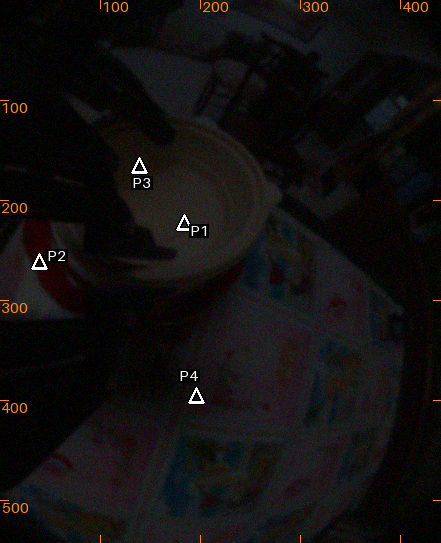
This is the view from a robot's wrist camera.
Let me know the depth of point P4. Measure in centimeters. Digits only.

16.4

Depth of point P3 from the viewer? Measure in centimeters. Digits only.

15.3

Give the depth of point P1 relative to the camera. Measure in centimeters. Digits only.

15.1

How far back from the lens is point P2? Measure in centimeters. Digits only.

10.9

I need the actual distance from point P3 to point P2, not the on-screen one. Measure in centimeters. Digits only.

11.2

